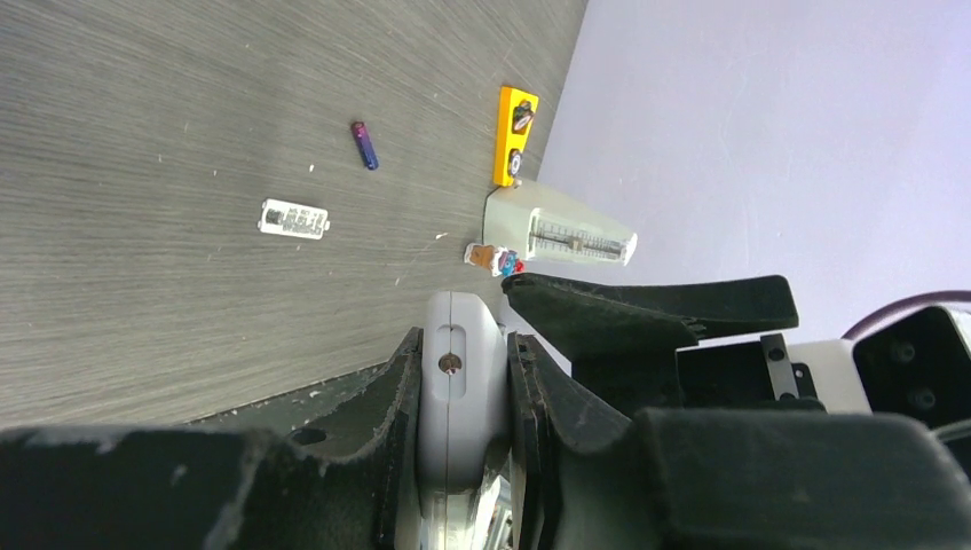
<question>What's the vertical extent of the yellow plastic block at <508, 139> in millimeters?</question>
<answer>approx. 19 millimetres</answer>
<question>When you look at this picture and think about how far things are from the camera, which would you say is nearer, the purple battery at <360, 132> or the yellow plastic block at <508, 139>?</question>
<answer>the purple battery</answer>
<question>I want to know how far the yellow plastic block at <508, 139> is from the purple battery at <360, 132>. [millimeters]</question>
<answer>approx. 290 millimetres</answer>
